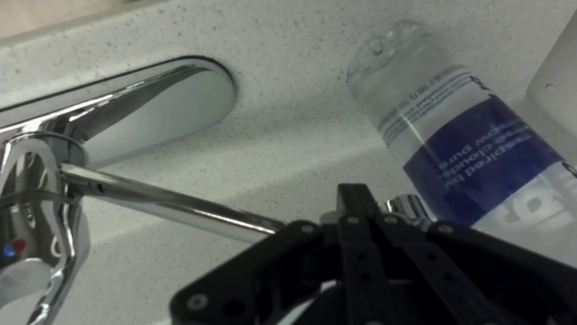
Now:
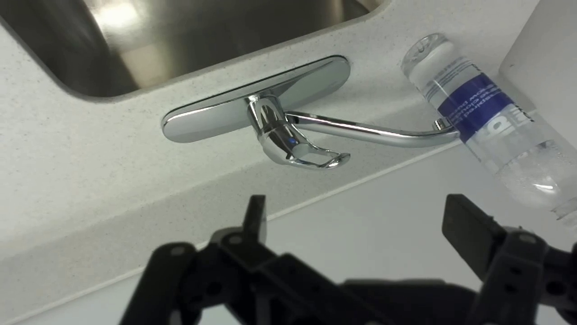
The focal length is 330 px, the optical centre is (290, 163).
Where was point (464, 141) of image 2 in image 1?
hidden
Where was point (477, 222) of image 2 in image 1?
on the gripper
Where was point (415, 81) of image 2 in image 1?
[368, 111]
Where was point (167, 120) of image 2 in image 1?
out of view
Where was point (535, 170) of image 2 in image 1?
out of view
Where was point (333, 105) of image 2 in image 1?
[231, 147]
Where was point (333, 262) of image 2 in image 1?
out of view
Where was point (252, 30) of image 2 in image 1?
hidden
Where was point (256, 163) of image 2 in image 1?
[115, 236]
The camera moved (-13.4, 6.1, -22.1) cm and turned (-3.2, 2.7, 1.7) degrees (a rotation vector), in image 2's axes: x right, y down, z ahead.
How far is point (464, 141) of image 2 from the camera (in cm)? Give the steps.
Same point in image 1: hidden, so can't triangulate
Depth ≈ 43.3 cm
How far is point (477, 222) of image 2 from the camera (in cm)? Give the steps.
Same point in image 1: it moves with the camera, so can't triangulate
Depth ≈ 13.1 cm
